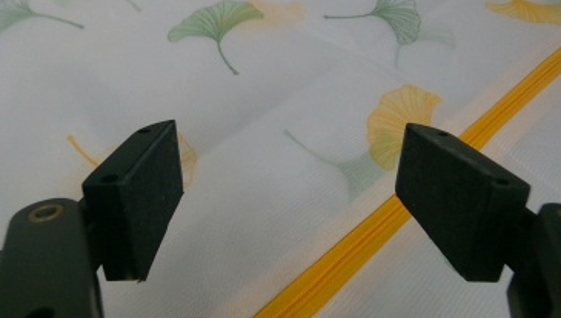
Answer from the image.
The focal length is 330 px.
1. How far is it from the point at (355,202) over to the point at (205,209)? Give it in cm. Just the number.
6.2
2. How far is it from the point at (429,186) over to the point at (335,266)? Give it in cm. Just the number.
5.3
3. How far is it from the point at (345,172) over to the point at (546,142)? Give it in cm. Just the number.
10.3
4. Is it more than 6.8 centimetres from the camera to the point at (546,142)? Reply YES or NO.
YES
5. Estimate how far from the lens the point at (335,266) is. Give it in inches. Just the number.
5.0
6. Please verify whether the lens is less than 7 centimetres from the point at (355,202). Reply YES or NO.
NO
